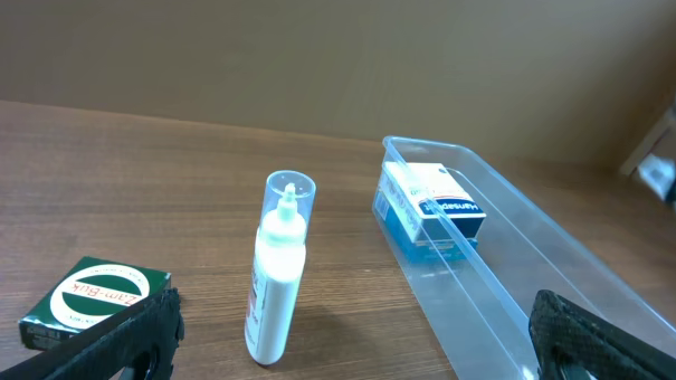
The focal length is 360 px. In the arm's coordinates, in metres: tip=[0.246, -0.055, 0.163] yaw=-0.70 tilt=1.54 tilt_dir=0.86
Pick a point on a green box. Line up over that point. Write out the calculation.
Green box: at (103, 285)
Going straight down, the gripper lands: below the image
Offset right in the image ~ -0.146 m
Offset up in the image ~ 0.119 m
Image right, in the arm's axes = (cos(yaw), sin(yaw)) = (cos(-0.70), sin(-0.70)) = (0.765, -0.644)
Image up, in the arm's axes = (-sin(yaw), cos(yaw)) = (0.644, 0.765)
Move = offset right * image right + offset up * image up = -0.146 * (0.765, -0.644) + 0.119 * (0.644, 0.765) = (-0.035, 0.185) m
New position = tip + move = (0.246, -0.055) + (-0.035, 0.185) = (0.211, 0.130) m
Length of the move = sqrt((-0.035)**2 + 0.185**2) = 0.188 m
Lined up to begin with (within 0.02 m)? 0.188 >= 0.02, so no
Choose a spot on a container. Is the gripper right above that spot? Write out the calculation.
Container: at (475, 291)
Going straight down, the gripper lands: below the image
Offset right in the image ~ 0.117 m
Offset up in the image ~ 0.133 m
Image right, in the arm's axes = (cos(yaw), sin(yaw)) = (cos(-0.70), sin(-0.70)) = (0.765, -0.644)
Image up, in the arm's axes = (-sin(yaw), cos(yaw)) = (0.644, 0.765)
Move = offset right * image right + offset up * image up = 0.117 * (0.765, -0.644) + 0.133 * (0.644, 0.765) = (0.175, 0.026) m
New position = tip + move = (0.246, -0.055) + (0.175, 0.026) = (0.421, -0.029) m
Length of the move = sqrt(0.175**2 + 0.026**2) = 0.177 m
Lined up (within 0.02 m)? 0.177 >= 0.02, so no
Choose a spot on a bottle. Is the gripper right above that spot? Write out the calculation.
Bottle: at (279, 253)
Going straight down, the gripper lands: below the image
Offset right in the image ~ -0.028 m
Offset up in the image ~ 0.100 m
Image right, in the arm's axes = (cos(yaw), sin(yaw)) = (cos(-0.70), sin(-0.70)) = (0.765, -0.644)
Image up, in the arm's axes = (-sin(yaw), cos(yaw)) = (0.644, 0.765)
Move = offset right * image right + offset up * image up = -0.028 * (0.765, -0.644) + 0.100 * (0.644, 0.765) = (0.043, 0.095) m
New position = tip + move = (0.246, -0.055) + (0.043, 0.095) = (0.289, 0.040) m
Length of the move = sqrt(0.043**2 + 0.095**2) = 0.104 m
Lined up (within 0.02 m)? 0.104 >= 0.02, so no
